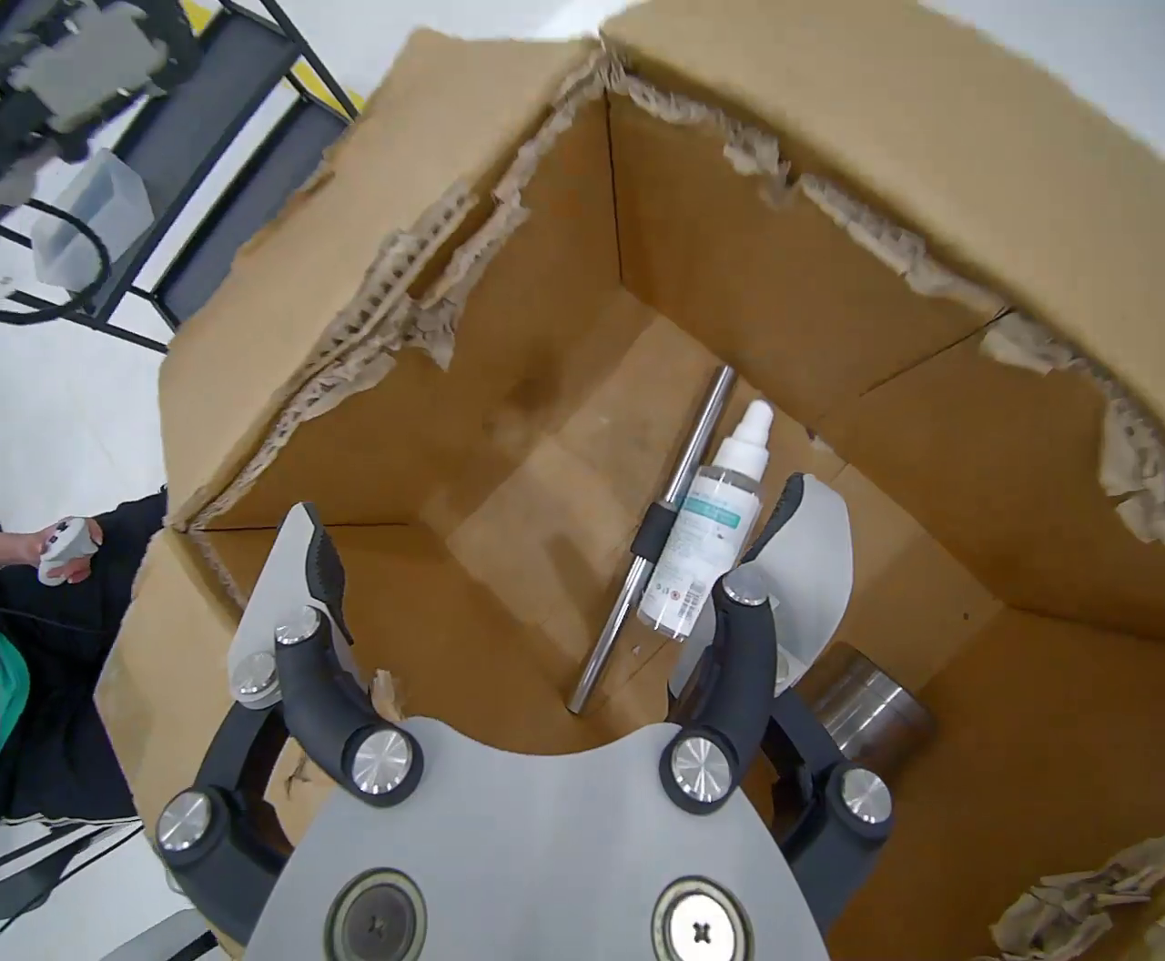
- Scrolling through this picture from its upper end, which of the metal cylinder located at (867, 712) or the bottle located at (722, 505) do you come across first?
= the bottle
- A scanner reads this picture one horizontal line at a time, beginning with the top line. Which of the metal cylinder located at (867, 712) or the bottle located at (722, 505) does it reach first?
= the bottle
